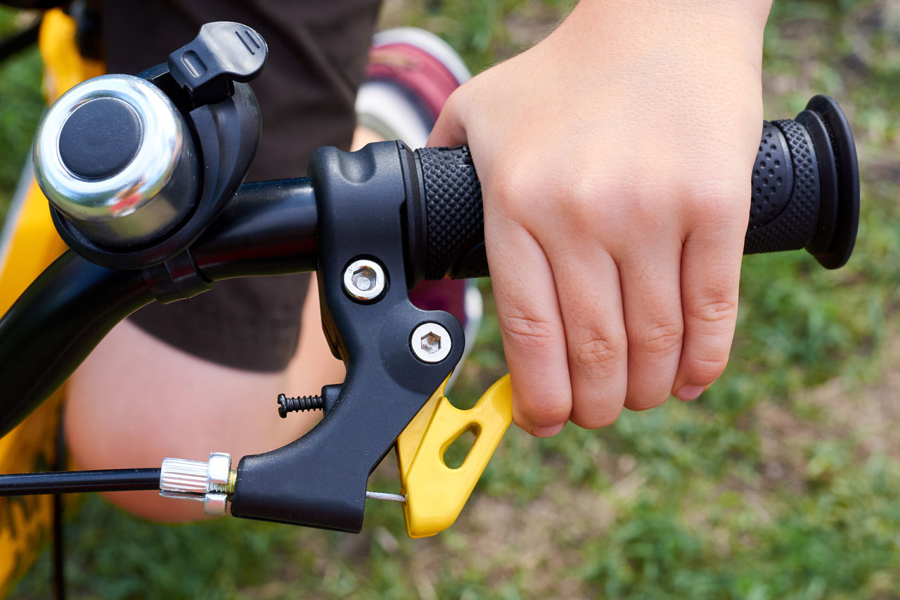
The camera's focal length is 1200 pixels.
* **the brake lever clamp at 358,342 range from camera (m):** 0.282
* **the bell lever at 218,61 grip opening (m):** 0.016
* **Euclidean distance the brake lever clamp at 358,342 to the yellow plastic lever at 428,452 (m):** 0.032
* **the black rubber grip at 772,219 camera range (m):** 0.304
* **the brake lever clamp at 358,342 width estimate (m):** 0.030
